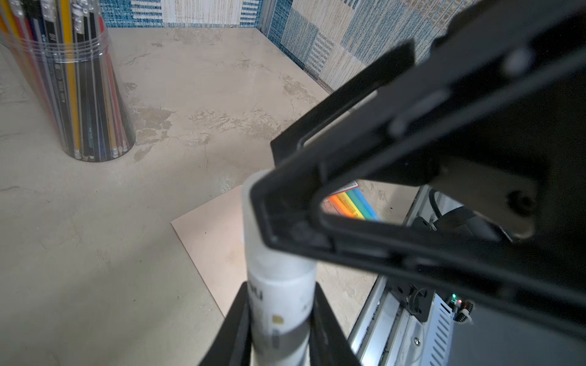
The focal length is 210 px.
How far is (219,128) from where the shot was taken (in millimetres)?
393

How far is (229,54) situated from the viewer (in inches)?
21.93

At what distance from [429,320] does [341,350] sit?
37.7cm

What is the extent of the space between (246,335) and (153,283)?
0.210 meters

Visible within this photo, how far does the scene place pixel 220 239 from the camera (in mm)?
279

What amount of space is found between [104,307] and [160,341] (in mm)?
64

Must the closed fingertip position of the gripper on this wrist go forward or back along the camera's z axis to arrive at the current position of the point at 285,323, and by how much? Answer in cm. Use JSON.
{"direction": "back", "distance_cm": 2.6}

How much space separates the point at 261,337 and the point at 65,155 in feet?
1.145

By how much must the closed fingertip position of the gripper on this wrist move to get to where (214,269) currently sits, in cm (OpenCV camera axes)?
(-8.3, 5.8, 16.3)

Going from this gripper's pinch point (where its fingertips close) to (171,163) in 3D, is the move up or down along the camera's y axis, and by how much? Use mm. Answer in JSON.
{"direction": "up", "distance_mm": 70}

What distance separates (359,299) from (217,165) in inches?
11.61

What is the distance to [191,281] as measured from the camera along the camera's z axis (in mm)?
243

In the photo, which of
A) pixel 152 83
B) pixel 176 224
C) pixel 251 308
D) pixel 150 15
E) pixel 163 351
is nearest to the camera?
pixel 251 308

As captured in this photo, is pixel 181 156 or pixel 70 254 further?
pixel 181 156

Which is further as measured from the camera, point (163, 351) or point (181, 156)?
point (181, 156)

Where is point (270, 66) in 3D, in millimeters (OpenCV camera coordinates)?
(-32, -303, 603)

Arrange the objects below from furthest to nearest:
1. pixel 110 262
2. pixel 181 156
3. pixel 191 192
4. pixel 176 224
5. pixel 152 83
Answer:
pixel 152 83 > pixel 181 156 > pixel 191 192 > pixel 176 224 > pixel 110 262

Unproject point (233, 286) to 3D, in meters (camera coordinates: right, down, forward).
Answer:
(-0.059, 0.127, 0.254)

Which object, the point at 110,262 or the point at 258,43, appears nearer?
the point at 110,262

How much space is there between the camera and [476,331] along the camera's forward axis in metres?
0.342

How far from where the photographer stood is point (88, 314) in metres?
0.198

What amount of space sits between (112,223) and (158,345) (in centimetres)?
13.9

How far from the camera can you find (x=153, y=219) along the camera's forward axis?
0.265 metres

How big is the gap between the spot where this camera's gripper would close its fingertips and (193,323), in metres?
0.186

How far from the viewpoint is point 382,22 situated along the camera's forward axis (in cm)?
52.6

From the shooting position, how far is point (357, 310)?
0.965ft

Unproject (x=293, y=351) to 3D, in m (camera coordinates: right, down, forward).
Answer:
(0.005, 0.060, 0.076)
